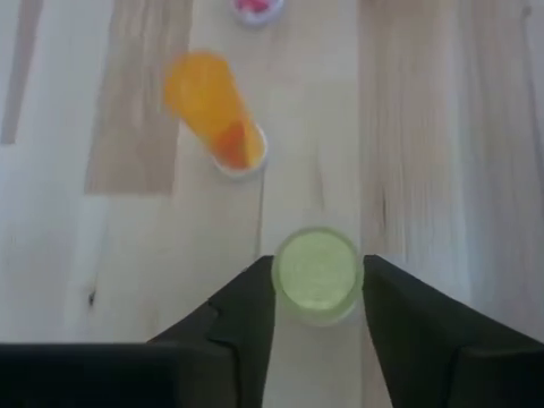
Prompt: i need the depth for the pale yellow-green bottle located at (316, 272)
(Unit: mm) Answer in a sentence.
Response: The pale yellow-green bottle located at (316, 272) sits 92 mm from the camera.

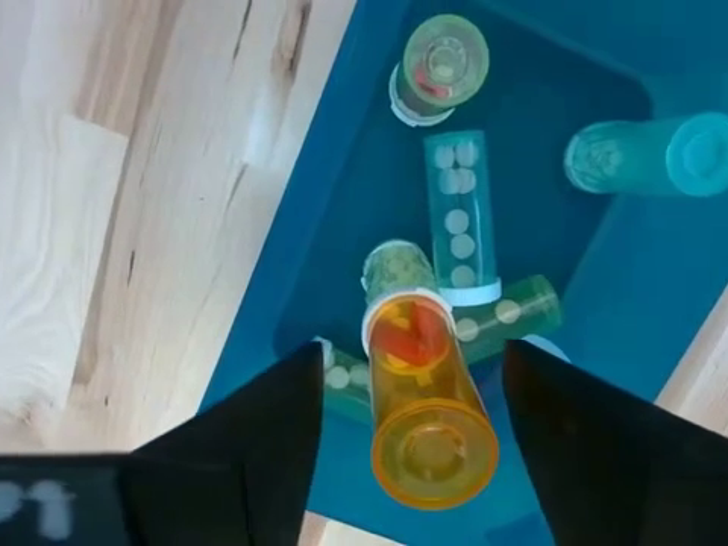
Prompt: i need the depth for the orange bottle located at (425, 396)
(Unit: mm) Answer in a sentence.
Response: The orange bottle located at (425, 396) sits 86 mm from the camera.

